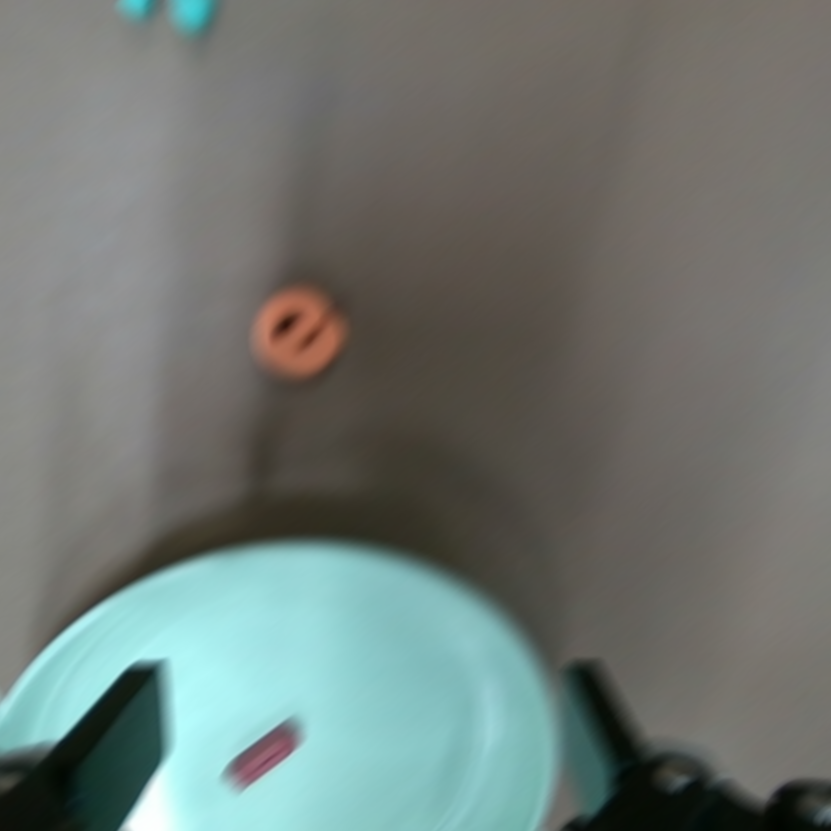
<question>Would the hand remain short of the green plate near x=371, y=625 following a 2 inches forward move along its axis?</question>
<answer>yes</answer>
